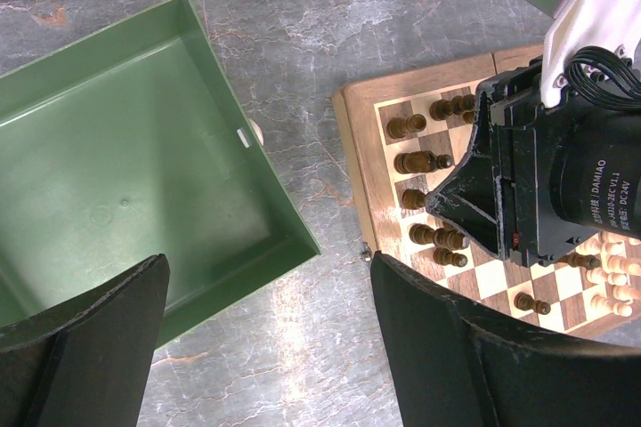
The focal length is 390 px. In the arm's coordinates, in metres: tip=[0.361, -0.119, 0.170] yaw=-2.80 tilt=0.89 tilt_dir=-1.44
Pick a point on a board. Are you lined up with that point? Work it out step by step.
Board: pixel (377, 100)
Going straight down, the gripper lands at: (221, 234)
Offset right in the image ≈ 0.119 m
Offset up in the image ≈ 0.105 m
Image right, in the arm's axes = (cos(yaw), sin(yaw)) = (cos(-2.80), sin(-2.80)) = (-0.942, -0.335)
Image up, in the arm's axes = (-sin(yaw), cos(yaw)) = (0.335, -0.942)
Move = offset right × image right + offset up × image up = 0.119 × (-0.942, -0.335) + 0.105 × (0.335, -0.942) = (-0.077, -0.139) m
New position = tip + move = (0.361, -0.119) + (-0.077, -0.139) = (0.284, -0.258) m
Length of the move = √((-0.077)² + (-0.139)²) = 0.159 m
Lined up (within 0.02 m)? 0.159 ≥ 0.02, so no
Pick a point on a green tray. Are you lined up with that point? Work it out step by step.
Green tray: pixel (83, 168)
Going straight down, the gripper lands at: (221, 234)
Offset right in the image ≈ -0.099 m
Offset up in the image ≈ 0.050 m
Image right, in the arm's axes = (cos(yaw), sin(yaw)) = (cos(-2.80), sin(-2.80)) = (-0.942, -0.335)
Image up, in the arm's axes = (-sin(yaw), cos(yaw)) = (0.335, -0.942)
Move = offset right × image right + offset up × image up = -0.099 × (-0.942, -0.335) + 0.050 × (0.335, -0.942) = (0.110, -0.014) m
New position = tip + move = (0.361, -0.119) + (0.110, -0.014) = (0.471, -0.133) m
Length of the move = √(0.110² + (-0.014)²) = 0.111 m
Lined up (within 0.02 m)? 0.111 ≥ 0.02, so no
